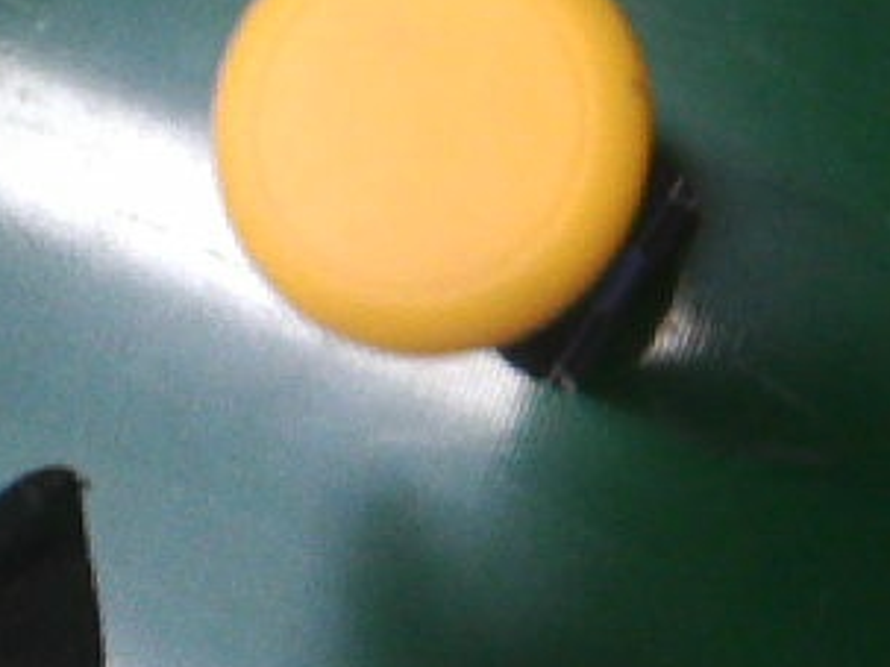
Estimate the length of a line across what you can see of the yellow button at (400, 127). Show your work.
True size ≈ 3.5 cm
Opposite edges: (215, 127), (650, 127)
Size in the image = 650 - 215 = 435 px
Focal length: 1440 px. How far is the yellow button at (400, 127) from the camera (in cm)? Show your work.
Distance from the camera = focal length · true size / size in the image = 1440 · 3.5 / 435 = 11.6 cm
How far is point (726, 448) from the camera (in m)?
0.188
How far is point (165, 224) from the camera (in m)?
0.200
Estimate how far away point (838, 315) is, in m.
0.190
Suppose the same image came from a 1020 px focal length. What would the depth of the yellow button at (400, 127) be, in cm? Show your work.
Distance from the camera = focal length · true size / size in the image = 1020 · 3.5 / 435 = 8.2 cm
